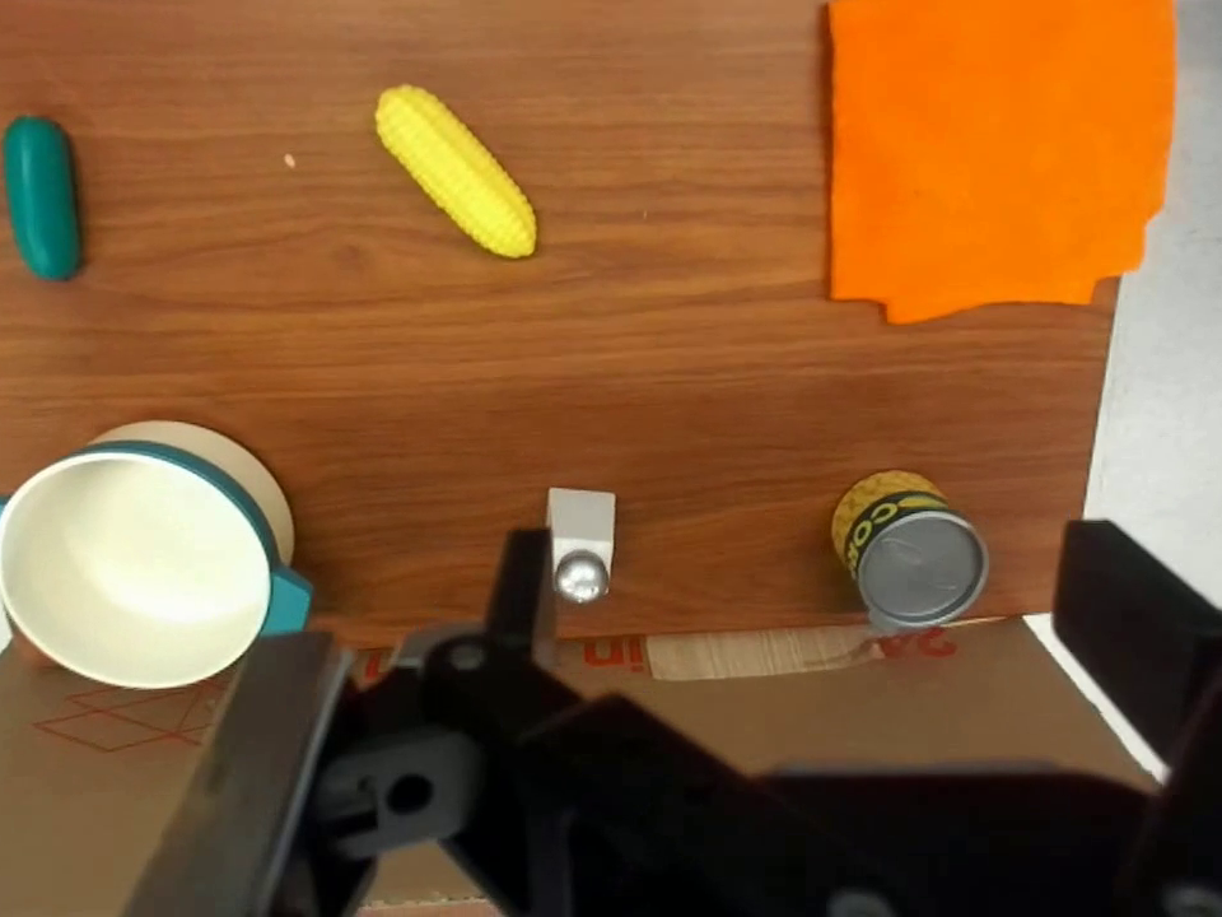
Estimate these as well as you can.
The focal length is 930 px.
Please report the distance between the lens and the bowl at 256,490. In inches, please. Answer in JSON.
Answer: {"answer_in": 17.8}
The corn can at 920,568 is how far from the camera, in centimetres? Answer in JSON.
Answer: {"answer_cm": 45.8}
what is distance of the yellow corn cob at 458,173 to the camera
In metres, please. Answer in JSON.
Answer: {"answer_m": 0.409}
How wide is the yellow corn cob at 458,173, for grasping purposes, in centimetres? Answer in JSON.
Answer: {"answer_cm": 3.4}
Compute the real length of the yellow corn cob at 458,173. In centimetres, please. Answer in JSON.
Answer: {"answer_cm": 9.2}
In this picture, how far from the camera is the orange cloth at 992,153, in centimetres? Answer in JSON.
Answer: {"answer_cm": 43.7}
